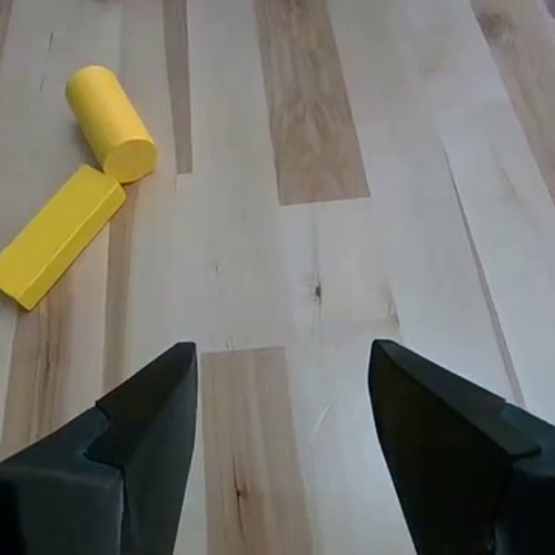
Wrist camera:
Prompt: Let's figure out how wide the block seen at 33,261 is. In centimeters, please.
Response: My estimate is 2.8 centimetres.

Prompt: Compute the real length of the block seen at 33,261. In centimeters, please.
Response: I'd say 7.5 centimetres.

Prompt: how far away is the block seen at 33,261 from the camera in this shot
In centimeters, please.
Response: Around 23.2 centimetres.

